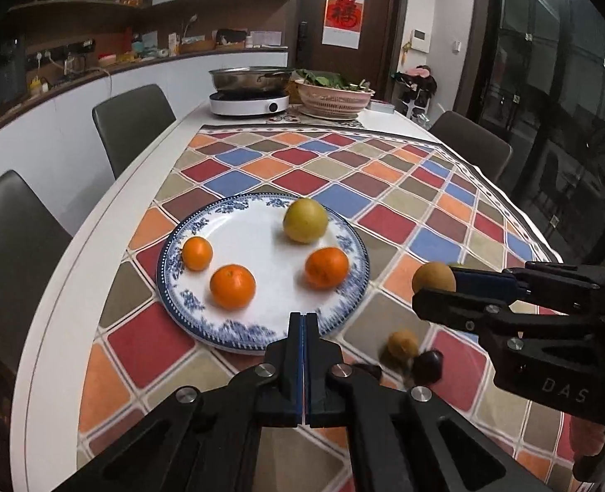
Check whether the point at (x=96, y=356) lies at a greater depth than the point at (x=208, y=104).
no

How much more distant than the point at (x=224, y=303) is the point at (x=303, y=205), in m?
0.063

How far is the point at (x=303, y=205) away from the point at (x=464, y=195), in m?
0.384

Give me the depth of the point at (x=458, y=216). (in m)
0.374

How far would I have to move to get from the point at (x=458, y=216) to the point at (x=96, y=356) in a straight line, in m?
0.524

Tell me how far into the scene the point at (x=208, y=302) sits, measured from the camera. (in m)
0.214

Let me know the depth of the point at (x=464, y=195). (in m)
0.443

